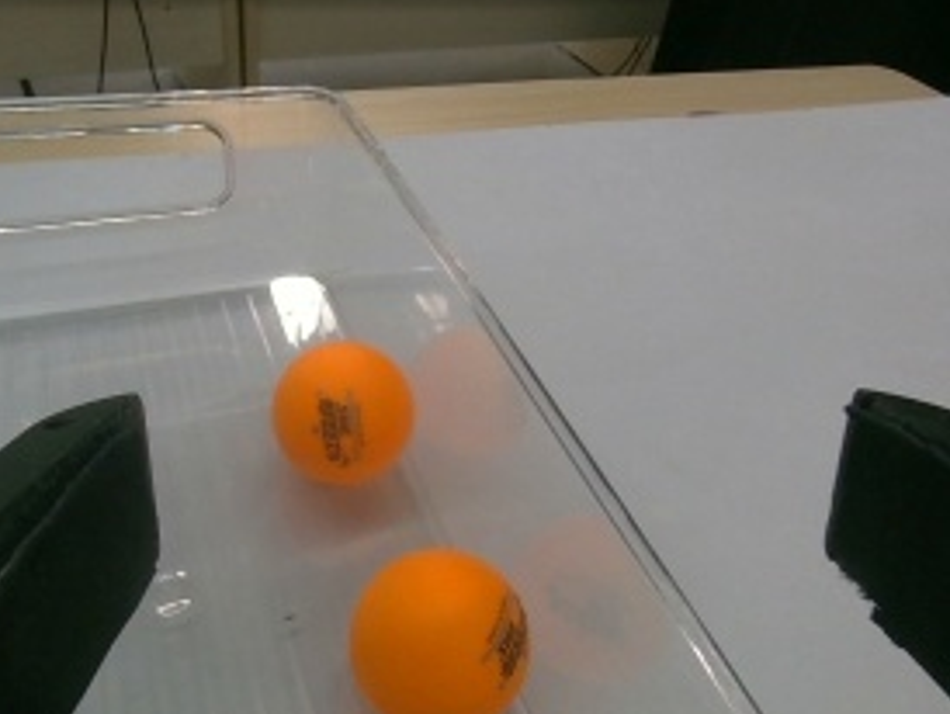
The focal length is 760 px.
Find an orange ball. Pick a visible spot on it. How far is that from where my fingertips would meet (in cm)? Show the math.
Where the fingertips would meet: at (480, 427), depth ≈ 11.4 cm
Orange ball: at (438, 629), depth ≈ 15.3 cm
Forward = object depth − fingertip depth = 15.3 − 11.4 = 3.9 cm
Right of the fingertips ≈ -0.5 cm
Down from the fingertips ≈ 4.3 cm
Distance = √(forward² + right² + down²) = √(3.9² + (-0.5)² + 4.3²) = 5.8 cm
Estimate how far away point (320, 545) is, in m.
0.212
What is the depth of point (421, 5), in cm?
149.2
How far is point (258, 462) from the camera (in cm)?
23.0
